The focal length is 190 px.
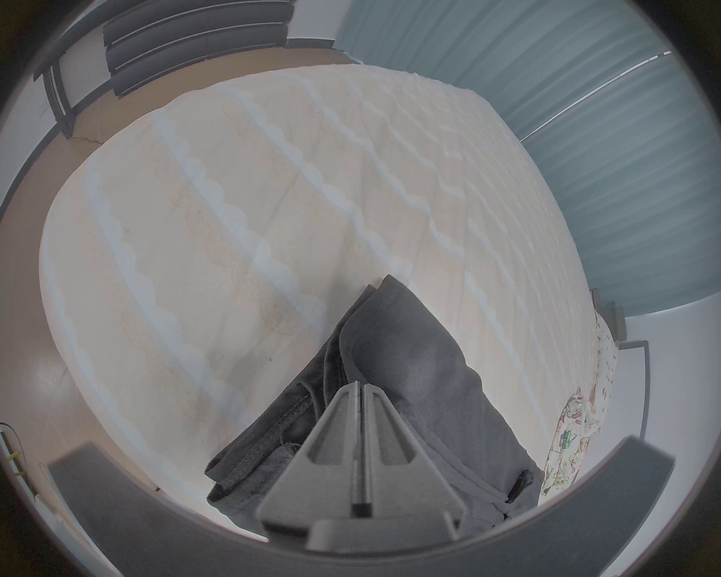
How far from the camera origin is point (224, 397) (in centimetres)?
9.4

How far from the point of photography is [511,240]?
10.85 inches

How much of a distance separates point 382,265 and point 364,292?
1.18 inches

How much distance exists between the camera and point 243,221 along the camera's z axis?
121mm

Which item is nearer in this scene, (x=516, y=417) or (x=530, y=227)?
(x=516, y=417)

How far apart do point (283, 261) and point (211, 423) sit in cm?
11.6

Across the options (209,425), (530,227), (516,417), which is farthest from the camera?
(530,227)

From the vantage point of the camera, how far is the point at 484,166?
1.009ft

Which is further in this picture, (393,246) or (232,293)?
(393,246)

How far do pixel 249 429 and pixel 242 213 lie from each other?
0.470ft

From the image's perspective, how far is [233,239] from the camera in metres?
0.116

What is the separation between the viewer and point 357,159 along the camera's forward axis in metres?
0.175

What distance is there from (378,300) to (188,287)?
12.7 cm

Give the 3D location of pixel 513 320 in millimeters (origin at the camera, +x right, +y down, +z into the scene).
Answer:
(217, 46, 231)

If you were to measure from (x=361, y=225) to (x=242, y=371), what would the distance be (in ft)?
0.455

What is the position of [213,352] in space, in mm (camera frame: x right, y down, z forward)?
(-89, 39, 98)

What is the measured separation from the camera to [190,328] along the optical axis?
94mm

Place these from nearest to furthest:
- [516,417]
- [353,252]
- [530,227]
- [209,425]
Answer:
[209,425]
[353,252]
[516,417]
[530,227]

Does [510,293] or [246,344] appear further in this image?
[510,293]

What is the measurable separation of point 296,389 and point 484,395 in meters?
0.193

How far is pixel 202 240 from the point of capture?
107mm

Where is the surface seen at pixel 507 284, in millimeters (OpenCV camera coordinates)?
(213, -5, 240)

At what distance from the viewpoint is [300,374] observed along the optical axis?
115 millimetres
